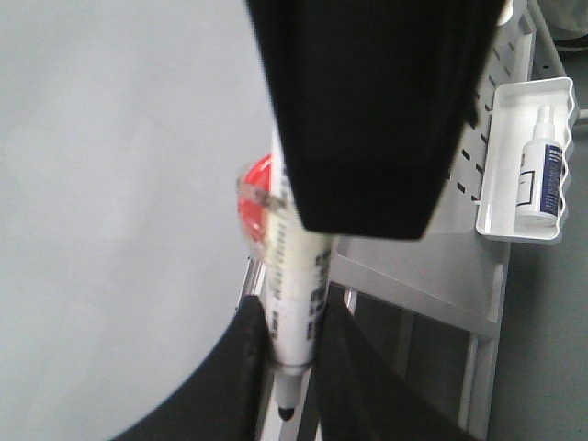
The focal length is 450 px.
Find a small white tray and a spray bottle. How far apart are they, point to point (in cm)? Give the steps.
Small white tray: at (500, 216), depth: about 51.6 cm
Spray bottle: at (537, 175), depth: about 48.6 cm
Offset in the image plane: about 5.2 cm
Depth offset = 51.6 - 48.6 = 3.0 cm
Distance = sqrt(offset in the image plane^2 + depth offset^2) = sqrt(5.2^2 + 3.0^2) = 6.0 cm
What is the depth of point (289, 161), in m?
0.08
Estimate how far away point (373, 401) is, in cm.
7.1
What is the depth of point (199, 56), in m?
0.27
